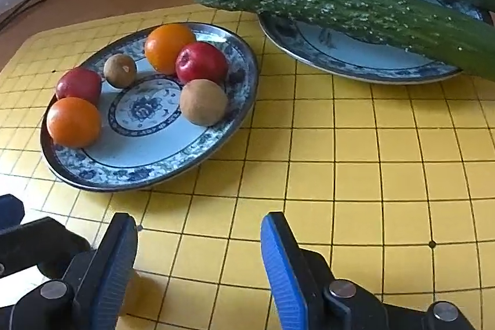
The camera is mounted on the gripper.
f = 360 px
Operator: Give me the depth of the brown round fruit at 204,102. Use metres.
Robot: 0.191
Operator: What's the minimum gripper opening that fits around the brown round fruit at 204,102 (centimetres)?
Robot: 2.6
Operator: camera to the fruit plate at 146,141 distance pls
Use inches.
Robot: 8.3
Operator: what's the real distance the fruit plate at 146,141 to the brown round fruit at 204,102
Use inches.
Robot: 1.8
